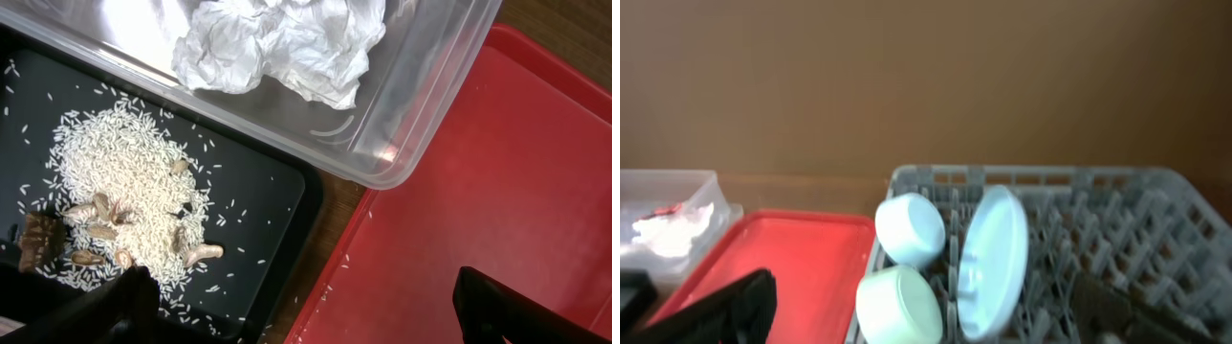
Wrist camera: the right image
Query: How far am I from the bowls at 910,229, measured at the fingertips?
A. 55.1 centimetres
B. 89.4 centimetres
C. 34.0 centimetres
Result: C. 34.0 centimetres
